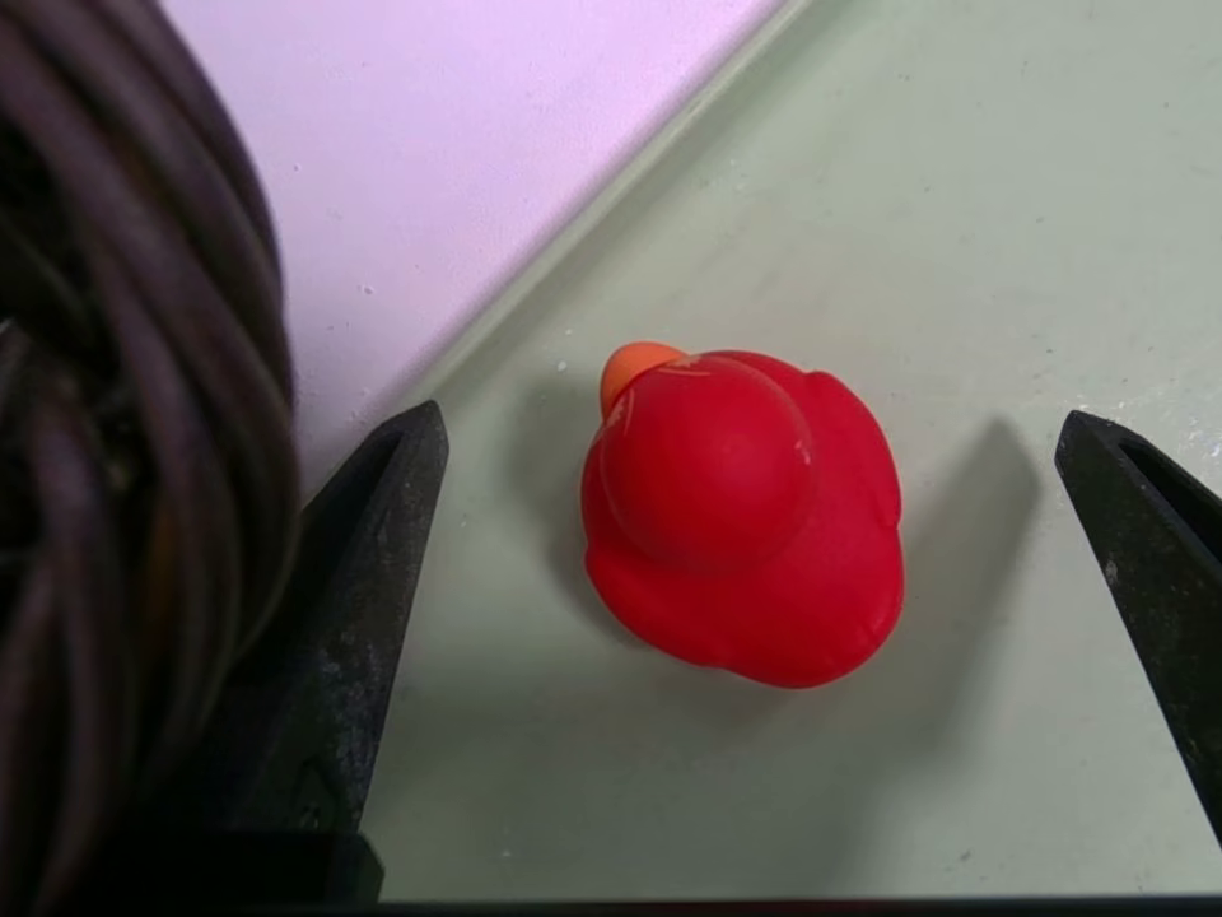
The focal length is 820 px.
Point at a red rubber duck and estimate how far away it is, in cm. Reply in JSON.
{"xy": [737, 473], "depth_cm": 9.4}
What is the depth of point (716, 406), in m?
0.094
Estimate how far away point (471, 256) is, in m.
0.138
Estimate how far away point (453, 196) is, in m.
0.139
